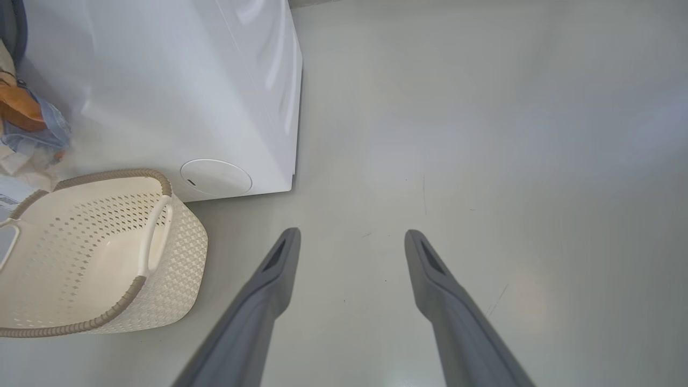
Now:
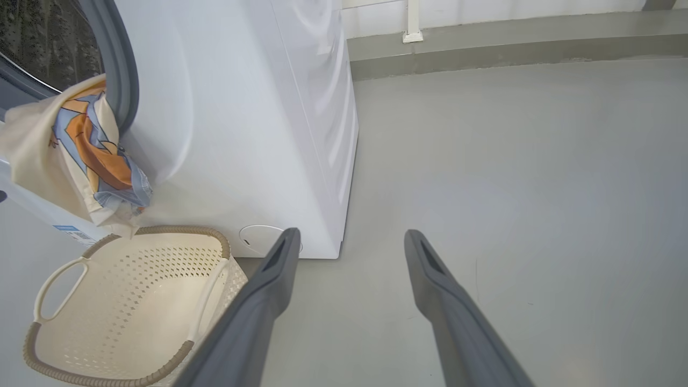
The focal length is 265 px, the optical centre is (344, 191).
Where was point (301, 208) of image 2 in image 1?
[241, 135]
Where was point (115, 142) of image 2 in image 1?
[11, 71]
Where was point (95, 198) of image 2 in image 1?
[4, 142]
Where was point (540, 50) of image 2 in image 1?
out of view
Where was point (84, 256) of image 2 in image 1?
[12, 217]
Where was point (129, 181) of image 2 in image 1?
[40, 118]
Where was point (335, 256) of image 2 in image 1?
[288, 188]
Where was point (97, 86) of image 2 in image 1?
out of view
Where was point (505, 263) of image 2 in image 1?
[449, 176]
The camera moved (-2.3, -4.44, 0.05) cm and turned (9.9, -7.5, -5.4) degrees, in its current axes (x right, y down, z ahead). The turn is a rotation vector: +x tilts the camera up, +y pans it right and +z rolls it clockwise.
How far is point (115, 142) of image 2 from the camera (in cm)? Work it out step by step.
In image 1: (11, 71)
Lens distortion: too large to triangulate
Estimated depth ≈ 29.1 cm
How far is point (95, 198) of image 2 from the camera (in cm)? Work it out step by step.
In image 1: (4, 142)
Lens distortion: too large to triangulate
Estimated depth ≈ 31.2 cm
